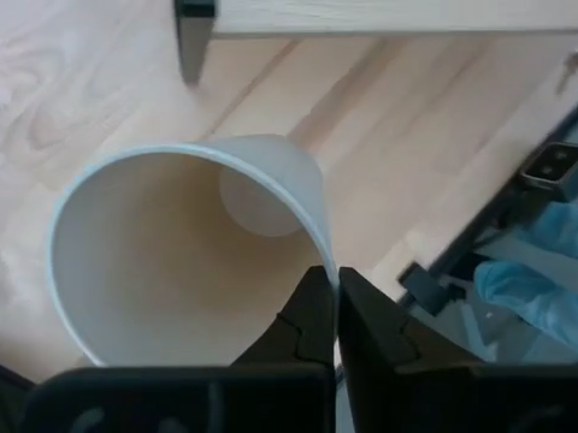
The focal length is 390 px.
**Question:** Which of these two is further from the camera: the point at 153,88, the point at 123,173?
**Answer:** The point at 153,88

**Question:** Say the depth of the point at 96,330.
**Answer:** About 11.8 centimeters

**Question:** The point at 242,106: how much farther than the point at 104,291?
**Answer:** About 16.8 centimeters

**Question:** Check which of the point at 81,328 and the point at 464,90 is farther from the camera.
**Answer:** The point at 464,90

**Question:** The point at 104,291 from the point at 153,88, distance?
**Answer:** About 19.4 centimeters

